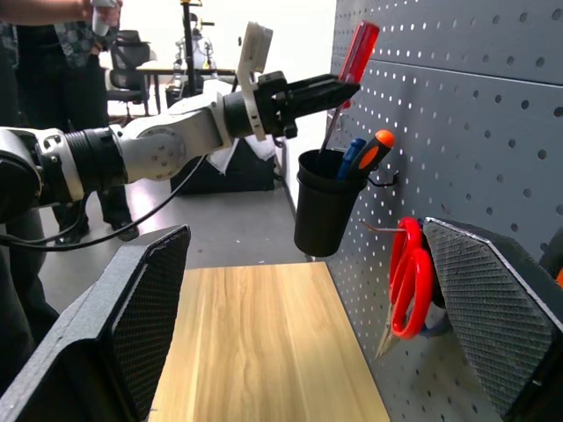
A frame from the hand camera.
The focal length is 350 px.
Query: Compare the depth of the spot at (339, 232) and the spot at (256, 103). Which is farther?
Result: The spot at (339, 232)
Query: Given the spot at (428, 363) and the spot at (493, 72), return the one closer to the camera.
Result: The spot at (493, 72)
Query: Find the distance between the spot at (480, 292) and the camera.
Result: Around 7.8cm
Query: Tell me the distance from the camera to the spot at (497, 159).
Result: Around 24.5cm
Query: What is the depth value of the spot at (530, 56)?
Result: Around 21.2cm
